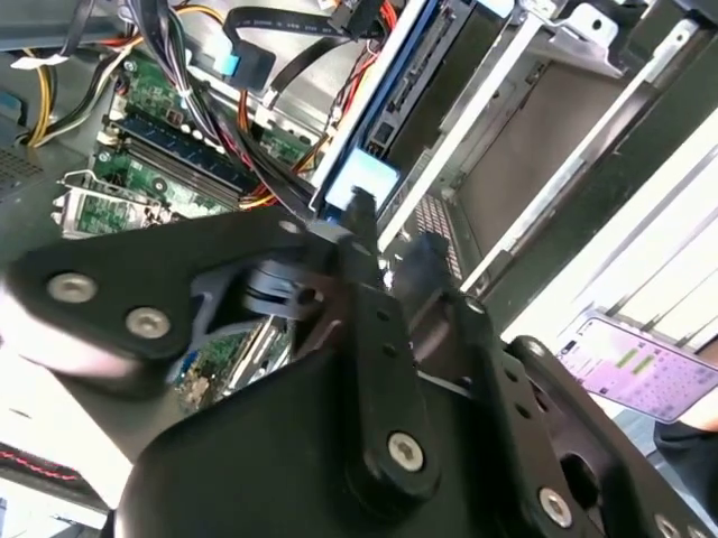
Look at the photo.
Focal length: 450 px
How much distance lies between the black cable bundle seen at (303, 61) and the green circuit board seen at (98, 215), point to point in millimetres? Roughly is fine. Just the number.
216
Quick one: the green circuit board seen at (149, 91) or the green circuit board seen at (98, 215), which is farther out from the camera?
green circuit board seen at (98, 215)
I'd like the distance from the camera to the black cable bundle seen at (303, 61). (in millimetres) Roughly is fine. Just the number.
257
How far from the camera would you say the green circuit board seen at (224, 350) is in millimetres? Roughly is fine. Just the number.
418
